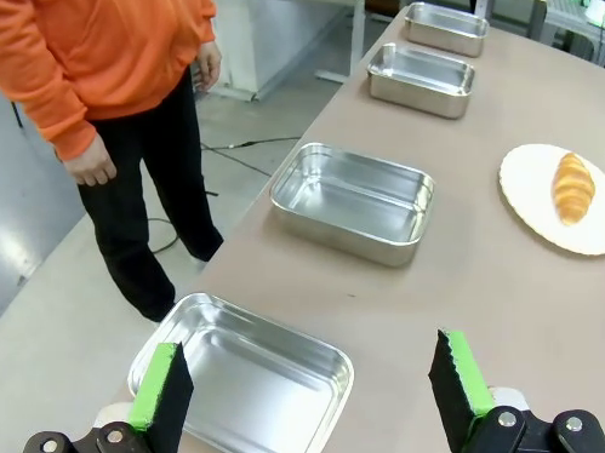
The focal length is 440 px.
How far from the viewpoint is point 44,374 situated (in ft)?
4.117

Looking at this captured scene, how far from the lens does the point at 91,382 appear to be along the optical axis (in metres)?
1.254

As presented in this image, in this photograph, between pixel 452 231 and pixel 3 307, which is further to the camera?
pixel 3 307

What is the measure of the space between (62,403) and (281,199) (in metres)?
1.169

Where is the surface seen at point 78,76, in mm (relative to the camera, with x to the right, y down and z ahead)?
(-380, -258, 654)

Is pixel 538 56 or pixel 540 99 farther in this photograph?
pixel 538 56

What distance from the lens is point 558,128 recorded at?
0.701 meters

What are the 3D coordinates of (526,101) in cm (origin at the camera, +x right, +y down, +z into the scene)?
(43.8, -24.3, 75.7)

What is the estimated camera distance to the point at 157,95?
799 millimetres

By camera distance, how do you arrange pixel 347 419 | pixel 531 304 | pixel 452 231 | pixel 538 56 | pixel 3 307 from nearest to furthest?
1. pixel 347 419
2. pixel 531 304
3. pixel 452 231
4. pixel 538 56
5. pixel 3 307

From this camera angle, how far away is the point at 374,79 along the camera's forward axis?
0.714 meters

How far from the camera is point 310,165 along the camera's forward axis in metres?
0.583

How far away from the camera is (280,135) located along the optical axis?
2.038 m

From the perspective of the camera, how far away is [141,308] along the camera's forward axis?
51.19 inches

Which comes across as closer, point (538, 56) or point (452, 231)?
point (452, 231)

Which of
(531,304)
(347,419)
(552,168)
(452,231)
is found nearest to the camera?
(347,419)

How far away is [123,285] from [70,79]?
697 mm

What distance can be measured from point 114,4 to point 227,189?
1252 mm

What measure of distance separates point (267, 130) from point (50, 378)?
56.83 inches

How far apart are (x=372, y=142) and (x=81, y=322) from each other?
124.4 cm

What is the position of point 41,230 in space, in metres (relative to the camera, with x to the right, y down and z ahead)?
(-1.115, 0.016, 1.658)

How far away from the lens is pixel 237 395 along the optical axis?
40.7 cm

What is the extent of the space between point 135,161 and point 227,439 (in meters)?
0.707
